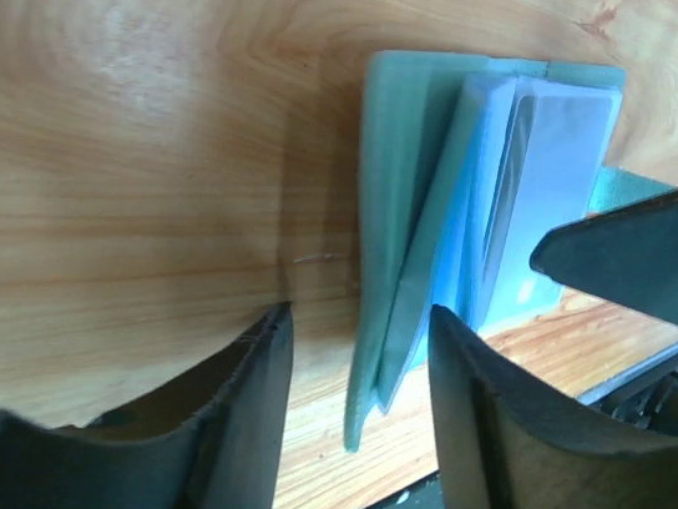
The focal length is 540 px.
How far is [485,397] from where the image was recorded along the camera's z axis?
3.33 inches

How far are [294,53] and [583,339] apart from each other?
10.15 inches

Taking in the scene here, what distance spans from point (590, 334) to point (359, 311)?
0.653 ft

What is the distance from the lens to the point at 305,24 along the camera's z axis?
0.403 ft

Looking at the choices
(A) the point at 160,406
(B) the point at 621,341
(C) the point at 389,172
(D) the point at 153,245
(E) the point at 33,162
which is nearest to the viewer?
(A) the point at 160,406

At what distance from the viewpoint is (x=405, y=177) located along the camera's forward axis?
0.148 meters

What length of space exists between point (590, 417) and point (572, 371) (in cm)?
26.5

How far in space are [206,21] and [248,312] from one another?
0.236ft

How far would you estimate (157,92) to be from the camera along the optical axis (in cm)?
10.9

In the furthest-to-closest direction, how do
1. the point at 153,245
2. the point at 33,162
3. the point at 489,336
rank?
the point at 489,336 → the point at 153,245 → the point at 33,162

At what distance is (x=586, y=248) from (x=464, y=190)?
3.7 cm

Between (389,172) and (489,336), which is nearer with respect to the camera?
(389,172)

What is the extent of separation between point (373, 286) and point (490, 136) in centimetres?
5.6

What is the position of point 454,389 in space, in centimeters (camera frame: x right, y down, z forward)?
(2.3, 2.7, 10.7)

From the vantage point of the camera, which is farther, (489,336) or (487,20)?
(489,336)

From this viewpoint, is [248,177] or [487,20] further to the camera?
[487,20]

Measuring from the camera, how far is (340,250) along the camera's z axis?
157mm

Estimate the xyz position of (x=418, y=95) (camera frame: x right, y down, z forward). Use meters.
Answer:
(0.021, -0.043, 0.144)

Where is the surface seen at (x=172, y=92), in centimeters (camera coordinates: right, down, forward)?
(-3.4, -3.3, 11.1)

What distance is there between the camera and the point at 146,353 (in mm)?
131

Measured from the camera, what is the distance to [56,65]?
9.6cm

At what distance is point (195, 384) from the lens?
0.090 m

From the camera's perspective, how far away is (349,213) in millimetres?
154
